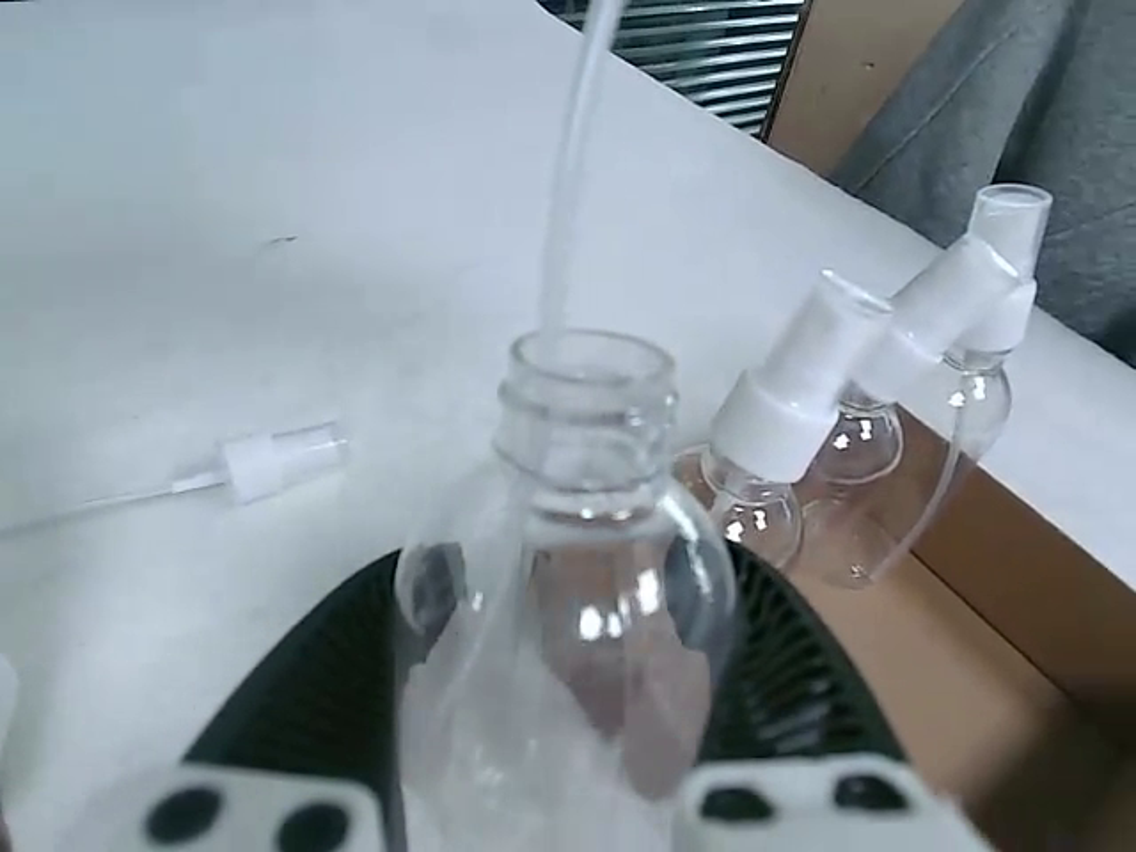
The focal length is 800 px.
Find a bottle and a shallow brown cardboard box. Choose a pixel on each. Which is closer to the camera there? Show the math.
Bottle: pixel (565, 593), depth ≈ 10.5 cm
Shallow brown cardboard box: pixel (991, 646), depth ≈ 28.4 cm
Compare the depths: 10.5 < 28.4
Answer: bottle
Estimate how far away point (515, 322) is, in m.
0.380
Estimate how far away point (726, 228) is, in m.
0.476
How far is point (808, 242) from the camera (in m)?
0.481
